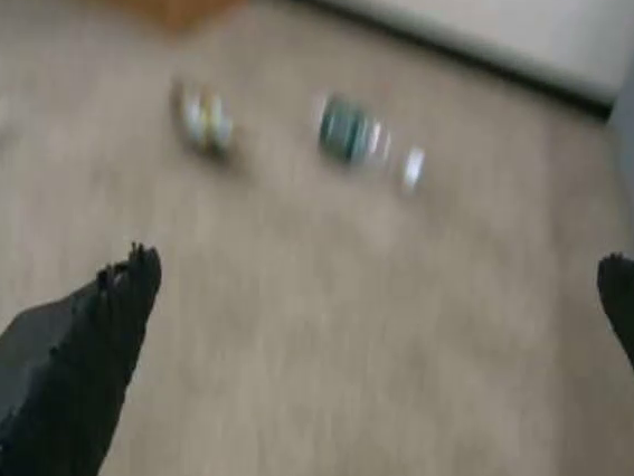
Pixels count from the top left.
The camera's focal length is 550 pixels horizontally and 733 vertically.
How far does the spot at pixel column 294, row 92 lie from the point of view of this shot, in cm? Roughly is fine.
94 centimetres

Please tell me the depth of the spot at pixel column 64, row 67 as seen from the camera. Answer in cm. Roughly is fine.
81 centimetres

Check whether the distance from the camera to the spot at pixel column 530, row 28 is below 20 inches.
no

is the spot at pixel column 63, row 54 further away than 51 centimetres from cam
yes

